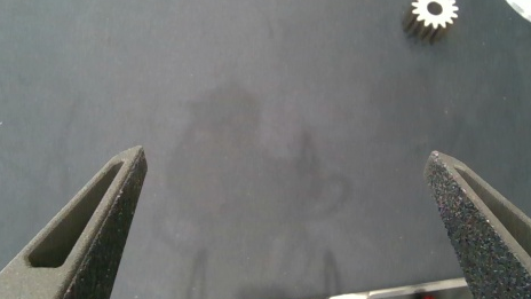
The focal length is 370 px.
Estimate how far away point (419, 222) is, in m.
0.318
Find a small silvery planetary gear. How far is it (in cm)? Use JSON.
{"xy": [432, 15], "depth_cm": 34.0}
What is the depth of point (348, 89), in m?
0.349
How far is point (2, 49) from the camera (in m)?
0.357
